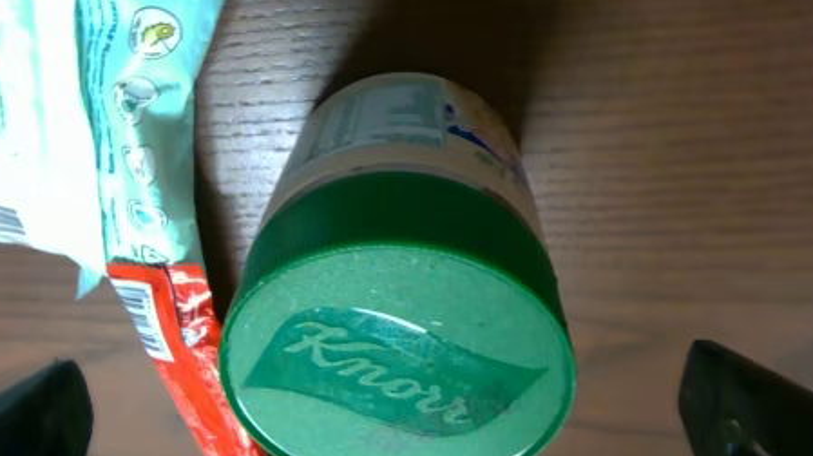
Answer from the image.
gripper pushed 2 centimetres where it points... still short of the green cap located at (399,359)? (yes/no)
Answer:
No.
